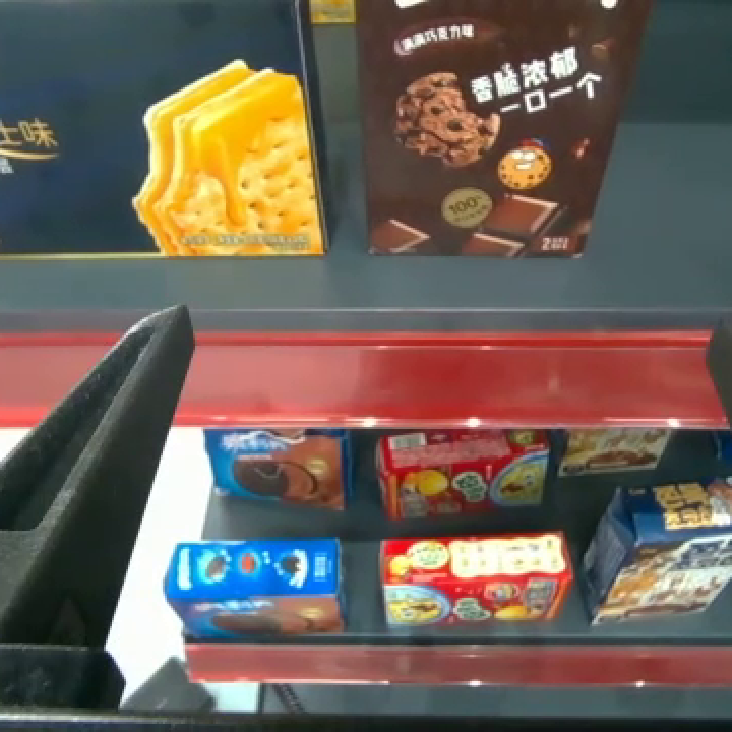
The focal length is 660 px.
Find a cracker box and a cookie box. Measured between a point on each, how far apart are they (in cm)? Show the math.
Cracker box: pixel (466, 578), depth: about 53.5 cm
Cookie box: pixel (249, 588), depth: about 53.3 cm
Difference across the image: about 17.6 cm
Depth difference = 53.5 - 53.3 = 0.2 cm
Distance = sqrt(difference across the image^2 + depth difference^2) = sqrt(17.6^2 + 0.2^2) = 17.6 cm
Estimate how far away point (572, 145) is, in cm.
25.0
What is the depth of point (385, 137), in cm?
25.2
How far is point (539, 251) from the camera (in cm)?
28.4
